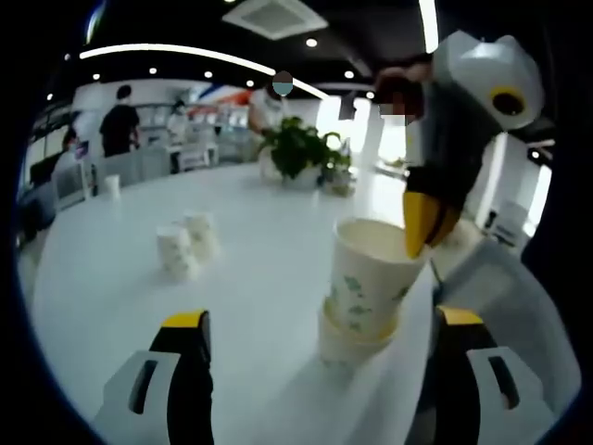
larger camera distance the spot at column 362, row 147 or the top cup at pixel column 371, row 273 ... the spot at column 362, row 147
nearer to lens (the broad glossy white table at pixel column 259, row 231 / the white desk at pixel column 270, row 251) ... the white desk
the leafy green potted plant at pixel column 299, row 148 camera range ... 72.5cm
